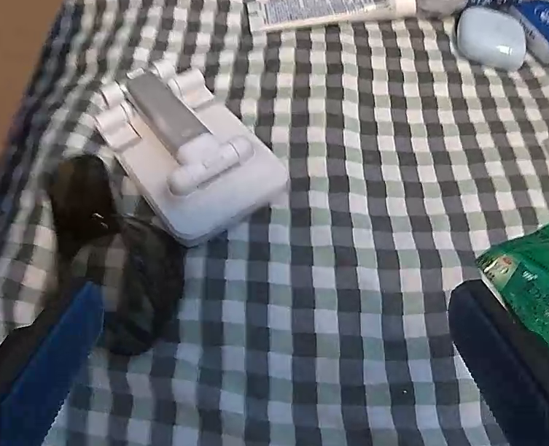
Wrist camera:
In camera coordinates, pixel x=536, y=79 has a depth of 24.5 centimetres.
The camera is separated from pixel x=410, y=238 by 19.7 centimetres.
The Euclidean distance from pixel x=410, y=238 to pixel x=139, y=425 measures 13.9 centimetres.
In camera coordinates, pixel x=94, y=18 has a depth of 28.6 centimetres.
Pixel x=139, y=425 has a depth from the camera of 15.9 centimetres.
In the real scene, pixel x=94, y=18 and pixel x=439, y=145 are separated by 25.3 centimetres, point to point.
